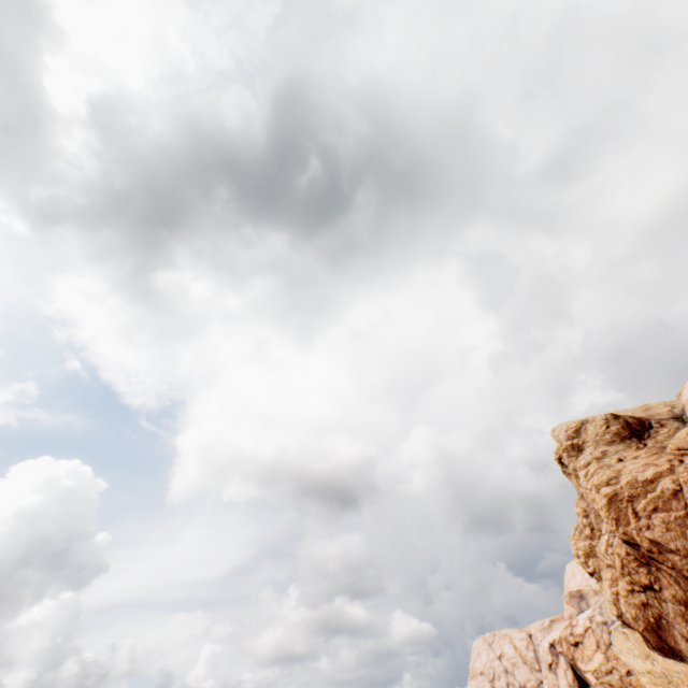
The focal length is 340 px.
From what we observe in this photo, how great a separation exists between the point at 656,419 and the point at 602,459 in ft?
22.4

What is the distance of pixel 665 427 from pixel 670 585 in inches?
670

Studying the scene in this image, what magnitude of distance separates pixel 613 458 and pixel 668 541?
506 inches

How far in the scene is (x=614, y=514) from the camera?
25562 millimetres

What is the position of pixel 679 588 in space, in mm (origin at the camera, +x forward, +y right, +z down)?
(22328, 21805, 15874)

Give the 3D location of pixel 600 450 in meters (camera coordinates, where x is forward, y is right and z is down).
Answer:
(35.66, 26.58, 11.09)

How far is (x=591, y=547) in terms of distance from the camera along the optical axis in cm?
2973

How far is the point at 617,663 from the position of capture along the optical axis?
6875cm

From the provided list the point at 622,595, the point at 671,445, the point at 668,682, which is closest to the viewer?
the point at 622,595

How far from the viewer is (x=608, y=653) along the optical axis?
7456 cm

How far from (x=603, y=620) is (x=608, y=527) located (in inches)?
3269

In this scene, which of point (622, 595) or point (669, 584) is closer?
point (669, 584)

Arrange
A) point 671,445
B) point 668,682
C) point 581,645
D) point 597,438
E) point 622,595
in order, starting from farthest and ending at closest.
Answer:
point 581,645
point 668,682
point 597,438
point 671,445
point 622,595

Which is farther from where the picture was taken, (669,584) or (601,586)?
(601,586)

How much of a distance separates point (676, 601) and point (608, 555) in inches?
206

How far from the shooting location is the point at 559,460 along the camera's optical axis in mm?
39688

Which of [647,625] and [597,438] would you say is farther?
[597,438]

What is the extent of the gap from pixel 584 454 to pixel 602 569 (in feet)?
38.5

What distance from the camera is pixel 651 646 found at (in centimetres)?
2375

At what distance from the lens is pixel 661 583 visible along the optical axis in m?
23.2

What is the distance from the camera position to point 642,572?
2427cm

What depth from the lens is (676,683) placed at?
54844mm

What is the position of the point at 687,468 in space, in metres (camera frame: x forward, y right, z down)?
(23.72, 23.68, 8.56)
